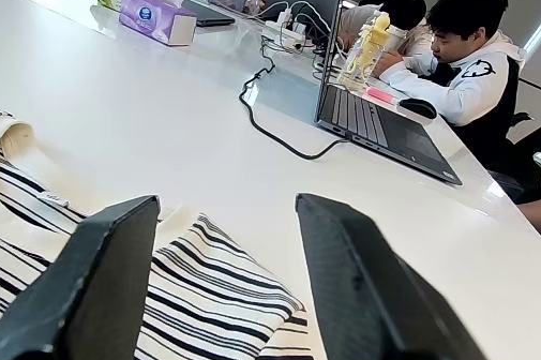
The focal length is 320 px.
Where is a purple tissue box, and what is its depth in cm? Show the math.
Location: (167, 24)
Edge pixels: (149, 36), (164, 1)
Span in the image = sqrt((164 - 149)^2 + (36 - 1)^2) = 38 px
Actual span ≈ 6.9 cm
Depth = focal length * actual span / span in the image = 320 * 6.9 / 38 = 58.1 cm
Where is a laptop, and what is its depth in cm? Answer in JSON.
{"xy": [346, 115], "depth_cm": 61.1}
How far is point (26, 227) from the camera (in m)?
0.190
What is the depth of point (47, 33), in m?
0.460
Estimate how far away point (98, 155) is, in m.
0.272
